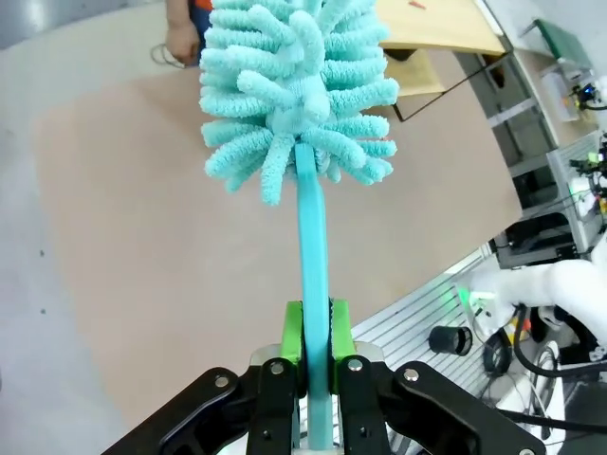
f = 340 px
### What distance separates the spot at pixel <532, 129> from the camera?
The camera is 2791 mm from the spot at pixel <532, 129>.

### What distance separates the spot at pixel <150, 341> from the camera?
The camera is 514 mm from the spot at pixel <150, 341>.

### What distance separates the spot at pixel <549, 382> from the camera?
The camera is 966 mm from the spot at pixel <549, 382>.

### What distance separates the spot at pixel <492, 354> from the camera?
The camera is 999 mm from the spot at pixel <492, 354>.

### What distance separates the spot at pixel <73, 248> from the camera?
The camera is 487 mm from the spot at pixel <73, 248>.

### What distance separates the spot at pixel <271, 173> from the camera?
The camera is 122 mm from the spot at pixel <271, 173>.

